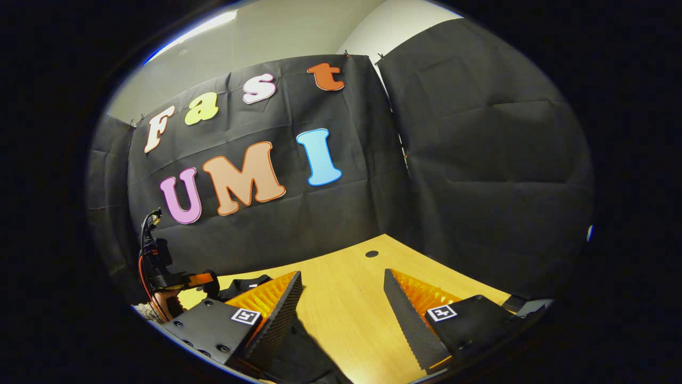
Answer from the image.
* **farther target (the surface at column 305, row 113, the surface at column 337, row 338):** The surface at column 305, row 113
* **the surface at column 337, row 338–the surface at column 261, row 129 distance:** 0.951 m
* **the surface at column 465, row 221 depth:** 0.720 m
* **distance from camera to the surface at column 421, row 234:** 1.015 m
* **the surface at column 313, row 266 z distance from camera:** 0.698 m
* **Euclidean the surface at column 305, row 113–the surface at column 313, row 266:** 0.828 m
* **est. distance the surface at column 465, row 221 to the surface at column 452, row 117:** 0.580 m
